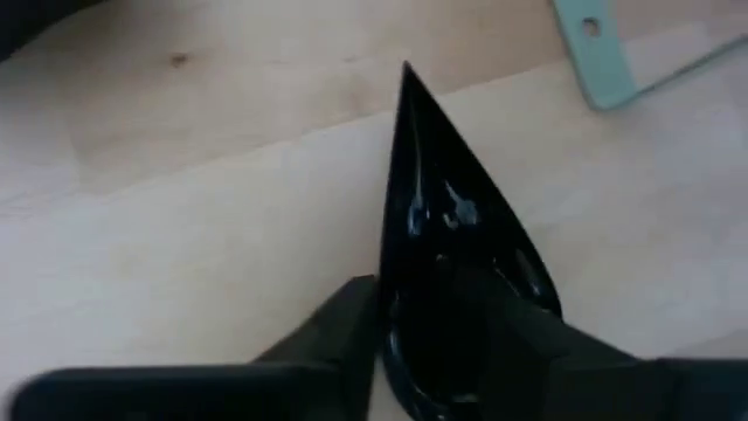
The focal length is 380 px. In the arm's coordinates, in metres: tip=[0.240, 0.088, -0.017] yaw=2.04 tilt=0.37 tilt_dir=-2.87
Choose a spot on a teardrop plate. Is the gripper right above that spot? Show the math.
Teardrop plate: at (450, 234)
Where the gripper would land: (411, 280)
Offset right in the picture: about 0.009 m
Offset up in the picture: about 0.013 m
Picture right, in the arm's axes = (cos(yaw), sin(yaw)) = (cos(2.04), sin(2.04)) = (-0.452, 0.892)
Picture up, in the arm's axes = (-sin(yaw), cos(yaw)) = (-0.892, -0.452)
Move = offset right * picture right + offset up * picture up = 0.009 * (-0.452, 0.892) + 0.013 * (-0.892, -0.452) = (-0.016, 0.002) m
Target = tip + move = (0.240, 0.088) + (-0.016, 0.002) = (0.224, 0.090) m
Distance to move = sqrt((-0.016)^2 + 0.002^2) = 0.016 m
Lined up (within 0.02 m)? 0.016 < 0.02, so yes
